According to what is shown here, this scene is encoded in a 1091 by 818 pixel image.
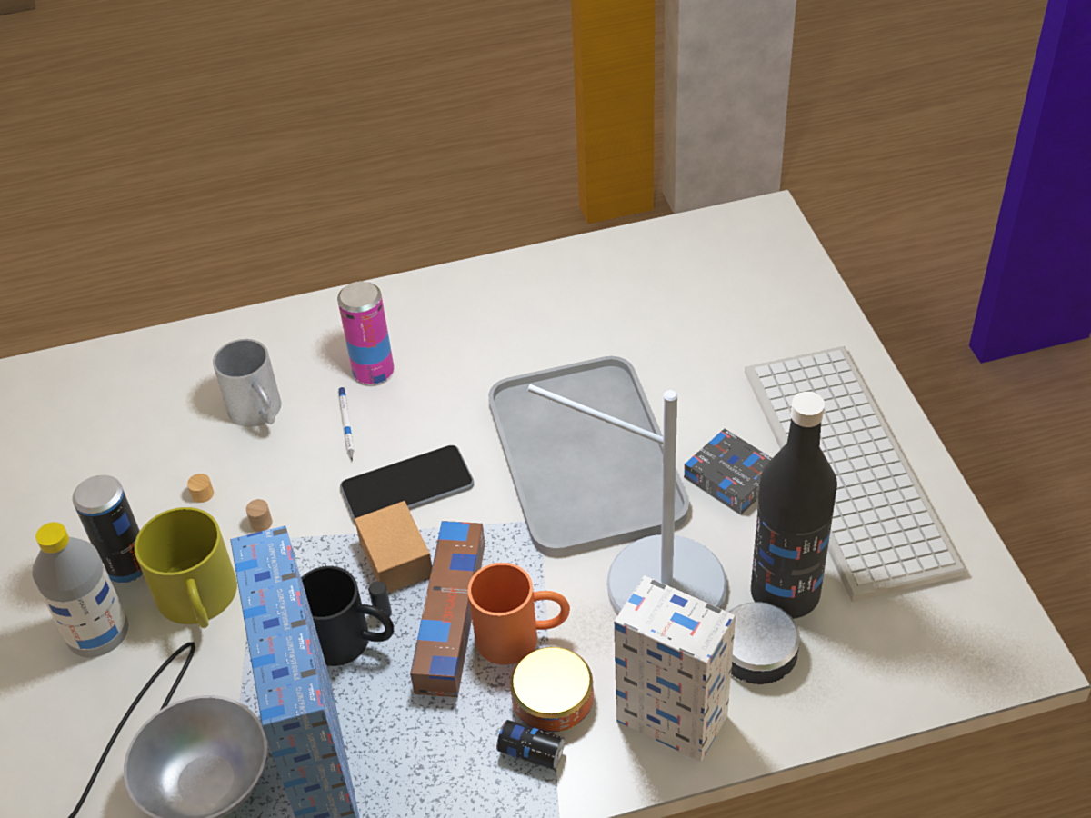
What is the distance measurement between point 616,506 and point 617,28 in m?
1.29

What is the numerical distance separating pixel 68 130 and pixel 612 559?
2189 mm

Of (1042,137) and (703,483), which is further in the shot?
(1042,137)

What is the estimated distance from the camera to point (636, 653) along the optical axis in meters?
1.40

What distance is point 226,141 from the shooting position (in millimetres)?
3285

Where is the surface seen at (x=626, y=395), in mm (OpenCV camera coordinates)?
(100, -16, 1819)

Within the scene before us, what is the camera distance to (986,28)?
343.8 cm

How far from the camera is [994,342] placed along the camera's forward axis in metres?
2.68

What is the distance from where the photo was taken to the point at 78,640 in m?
1.58

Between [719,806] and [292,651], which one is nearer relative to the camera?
[292,651]

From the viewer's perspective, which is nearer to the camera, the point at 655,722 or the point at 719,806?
the point at 655,722

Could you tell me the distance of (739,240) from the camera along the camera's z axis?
200.8 centimetres

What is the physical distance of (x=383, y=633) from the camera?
1.56 m

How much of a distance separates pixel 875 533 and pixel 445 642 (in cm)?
49.2

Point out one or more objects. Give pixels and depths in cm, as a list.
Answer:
- can [552, 689]: 150.5 cm
- bottle [795, 515]: 146.2 cm

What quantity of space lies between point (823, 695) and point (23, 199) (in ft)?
7.53

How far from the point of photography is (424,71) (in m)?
3.43

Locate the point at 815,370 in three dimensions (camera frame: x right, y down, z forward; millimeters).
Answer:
(330, -47, 1815)
